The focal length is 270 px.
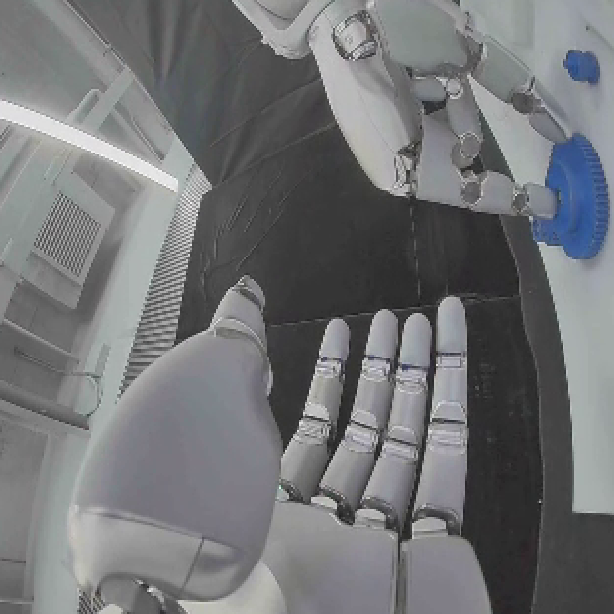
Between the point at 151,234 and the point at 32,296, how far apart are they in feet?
4.053

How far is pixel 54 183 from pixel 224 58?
5.617 feet

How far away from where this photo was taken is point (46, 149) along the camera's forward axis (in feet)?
4.543

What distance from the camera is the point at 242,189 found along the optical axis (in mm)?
1400

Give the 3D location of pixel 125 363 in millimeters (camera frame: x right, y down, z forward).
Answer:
(-1251, 298, 1550)

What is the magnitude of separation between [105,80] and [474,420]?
327.9 centimetres

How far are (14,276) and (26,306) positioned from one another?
43.9 centimetres

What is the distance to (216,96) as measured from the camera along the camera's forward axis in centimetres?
114.2

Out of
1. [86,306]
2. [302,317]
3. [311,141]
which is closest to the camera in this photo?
[302,317]

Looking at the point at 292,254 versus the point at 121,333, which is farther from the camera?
the point at 121,333

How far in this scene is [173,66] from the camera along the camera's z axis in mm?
999

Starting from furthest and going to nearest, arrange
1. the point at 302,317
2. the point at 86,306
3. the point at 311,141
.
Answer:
the point at 86,306, the point at 311,141, the point at 302,317

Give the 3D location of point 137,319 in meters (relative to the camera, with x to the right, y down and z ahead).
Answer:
(-1.207, 0.054, 1.659)

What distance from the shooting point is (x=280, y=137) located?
130.5cm

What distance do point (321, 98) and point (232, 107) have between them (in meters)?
0.448

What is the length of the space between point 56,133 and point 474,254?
1.935 metres

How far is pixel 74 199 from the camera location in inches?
68.55

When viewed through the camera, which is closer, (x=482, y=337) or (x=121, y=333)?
(x=482, y=337)

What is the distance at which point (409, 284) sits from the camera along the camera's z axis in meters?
0.770

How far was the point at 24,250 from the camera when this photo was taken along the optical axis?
1266 millimetres

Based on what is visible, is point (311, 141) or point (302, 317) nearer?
point (302, 317)

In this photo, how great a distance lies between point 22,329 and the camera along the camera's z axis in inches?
56.23

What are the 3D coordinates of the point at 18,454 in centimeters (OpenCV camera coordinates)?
(-252.6, 101.2, 129.9)
